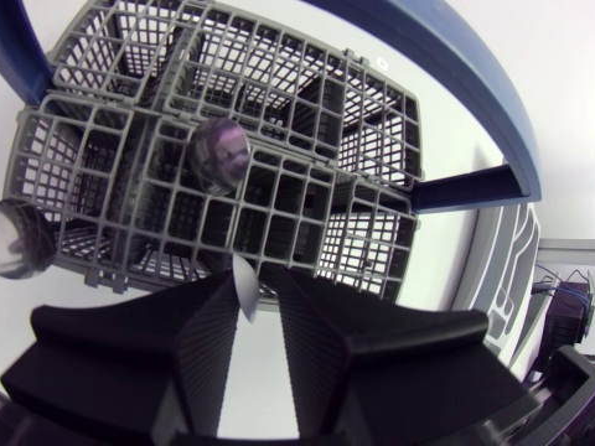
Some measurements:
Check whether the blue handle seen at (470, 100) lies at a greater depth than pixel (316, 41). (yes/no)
no
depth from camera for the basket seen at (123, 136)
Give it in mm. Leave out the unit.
94
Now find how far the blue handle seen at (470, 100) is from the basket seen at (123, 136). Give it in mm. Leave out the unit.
118
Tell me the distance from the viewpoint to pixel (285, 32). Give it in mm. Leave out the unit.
127
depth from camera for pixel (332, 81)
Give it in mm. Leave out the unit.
140
